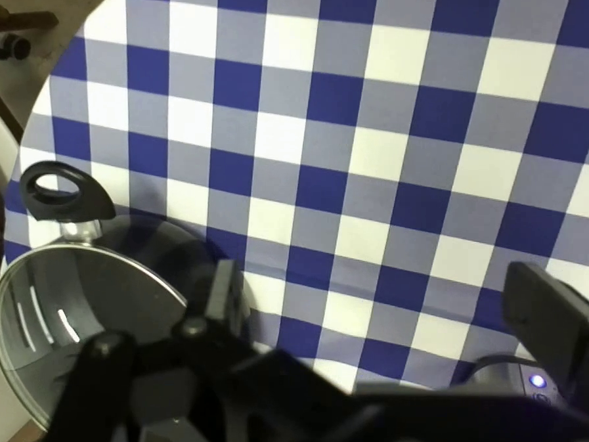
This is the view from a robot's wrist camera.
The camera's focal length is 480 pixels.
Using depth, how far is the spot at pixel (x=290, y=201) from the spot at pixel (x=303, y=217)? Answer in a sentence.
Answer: The distance from the spot at pixel (x=290, y=201) to the spot at pixel (x=303, y=217) is 19 millimetres.
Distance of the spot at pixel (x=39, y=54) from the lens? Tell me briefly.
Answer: The depth of the spot at pixel (x=39, y=54) is 1439 millimetres.
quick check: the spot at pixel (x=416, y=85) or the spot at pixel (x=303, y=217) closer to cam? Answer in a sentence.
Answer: Measured from the camera, the closer of the spot at pixel (x=416, y=85) and the spot at pixel (x=303, y=217) is the spot at pixel (x=416, y=85).
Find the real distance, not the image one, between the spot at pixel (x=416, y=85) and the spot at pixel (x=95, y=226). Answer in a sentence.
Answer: distance from the spot at pixel (x=416, y=85) to the spot at pixel (x=95, y=226) is roughly 304 millimetres
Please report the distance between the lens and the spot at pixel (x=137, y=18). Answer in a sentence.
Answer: The spot at pixel (x=137, y=18) has a depth from the camera of 433 millimetres.
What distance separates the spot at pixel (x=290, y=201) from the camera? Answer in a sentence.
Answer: The spot at pixel (x=290, y=201) is at a depth of 457 millimetres.
